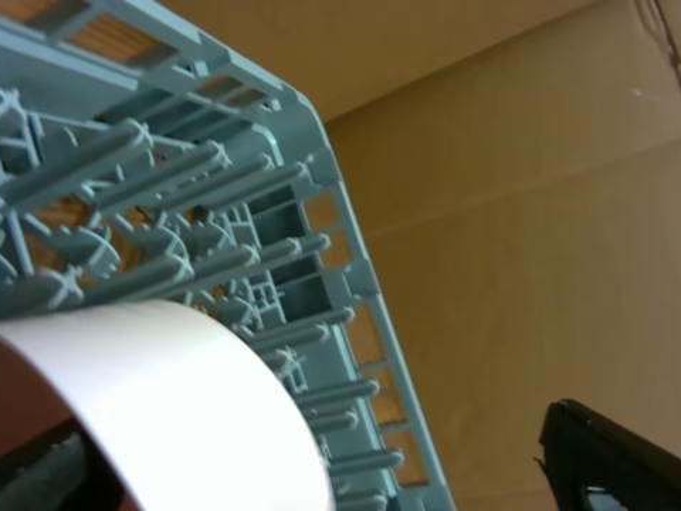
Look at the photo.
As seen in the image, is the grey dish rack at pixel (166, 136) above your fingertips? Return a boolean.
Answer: True
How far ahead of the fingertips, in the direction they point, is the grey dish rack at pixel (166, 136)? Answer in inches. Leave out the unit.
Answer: 9.0
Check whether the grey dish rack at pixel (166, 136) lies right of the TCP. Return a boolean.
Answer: False
